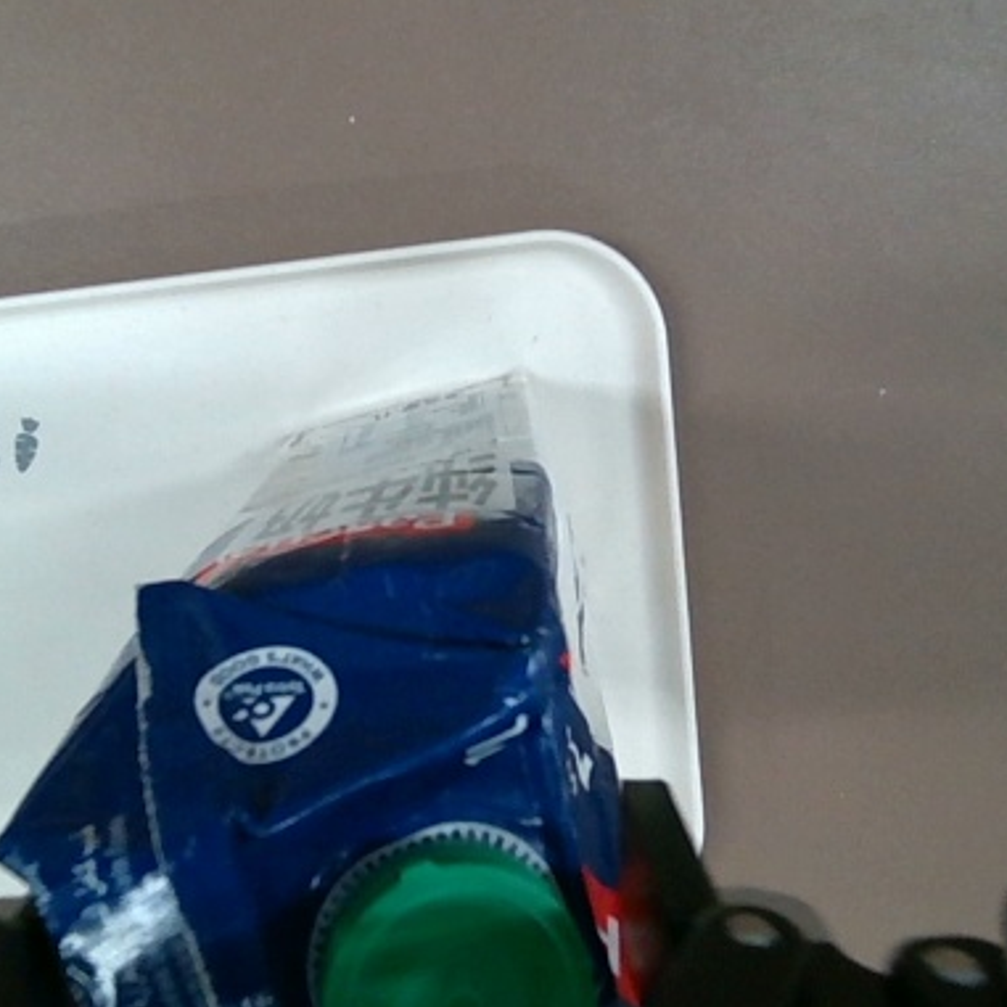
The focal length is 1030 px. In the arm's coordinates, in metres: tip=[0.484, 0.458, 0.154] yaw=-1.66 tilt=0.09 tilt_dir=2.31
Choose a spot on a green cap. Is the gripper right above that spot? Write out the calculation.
Green cap: pixel (458, 971)
Going straight down, the gripper lands at: (446, 550)
Gap right in the image ≈ 0.014 m
Gap up in the image ≈ 0.013 m (measured parallel to the ground, though from here the point appears below the landing spot)
Image right, in the arm's axes = (cos(yaw), sin(yaw)) = (cos(-1.66), sin(-1.66)) = (-0.089, -0.996)
Image up, in the arm's axes = (-sin(yaw), cos(yaw)) = (0.996, -0.089)
Move = gap right × image right + gap up × image up = 0.014 × (-0.089, -0.996) + 0.013 × (0.996, -0.089) = (0.012, -0.015) m
Target = tip + move = (0.484, 0.458) + (0.012, -0.015) = (0.496, 0.443) m
Length of the move = √(0.012² + (-0.015)²) = 0.019 m
Lined up (within 0.02 m)? 0.019 < 0.02, so yes
